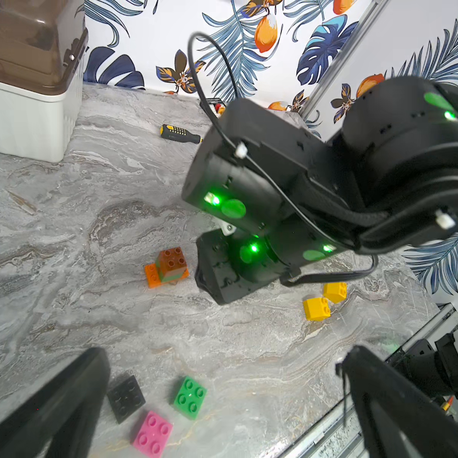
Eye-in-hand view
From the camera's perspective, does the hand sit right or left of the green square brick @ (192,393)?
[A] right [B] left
[A] right
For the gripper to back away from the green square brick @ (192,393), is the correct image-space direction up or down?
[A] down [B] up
[B] up
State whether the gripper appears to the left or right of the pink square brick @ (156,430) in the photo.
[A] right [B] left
[A] right
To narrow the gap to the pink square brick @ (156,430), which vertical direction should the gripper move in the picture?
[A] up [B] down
[B] down
